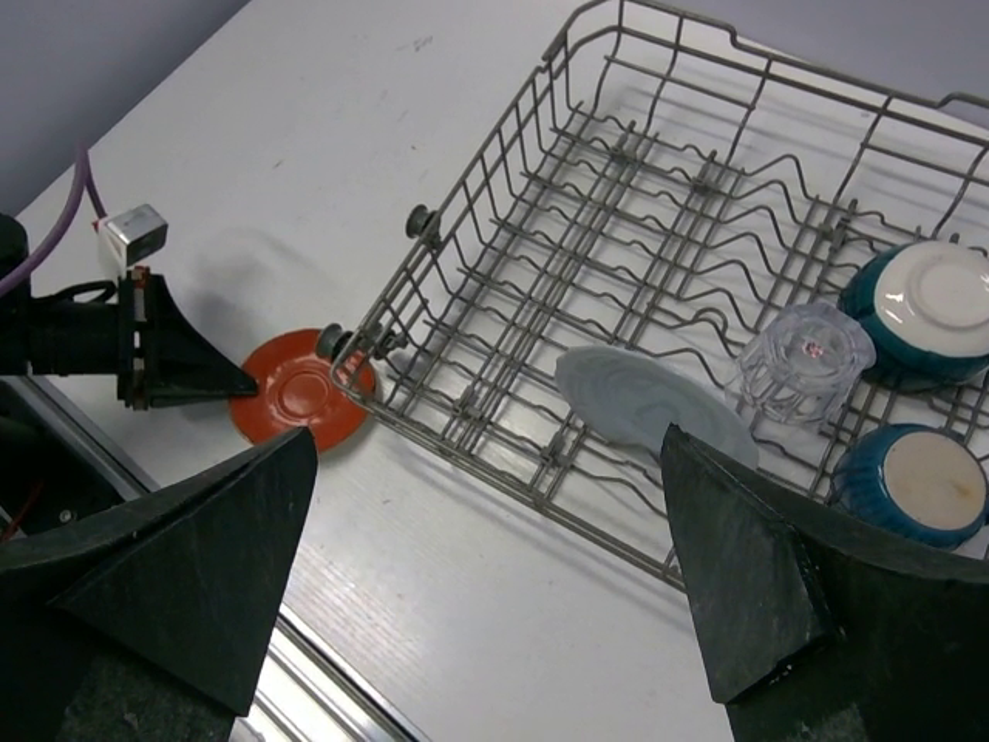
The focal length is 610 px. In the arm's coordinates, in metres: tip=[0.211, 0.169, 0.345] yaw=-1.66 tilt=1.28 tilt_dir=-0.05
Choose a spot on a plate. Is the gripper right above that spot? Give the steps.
Plate: pixel (626, 398)
Where the gripper would land: (565, 565)
Gap right in the picture: about 0.049 m
Gap up in the picture: about 0.099 m
Picture right, in the arm's axes = (cos(yaw), sin(yaw)) = (cos(-1.66), sin(-1.66)) = (-0.089, -0.996)
Picture up, in the arm's axes = (-sin(yaw), cos(yaw)) = (0.996, -0.089)
Move = gap right * picture right + gap up * picture up = 0.049 * (-0.089, -0.996) + 0.099 * (0.996, -0.089) = (0.094, -0.058) m
New position = tip + move = (0.211, 0.169) + (0.094, -0.058) = (0.305, 0.111) m
Distance to move = sqrt(0.094^2 + (-0.058)^2) = 0.110 m
Lined up (within 0.02 m)? 0.110 >= 0.02, so no
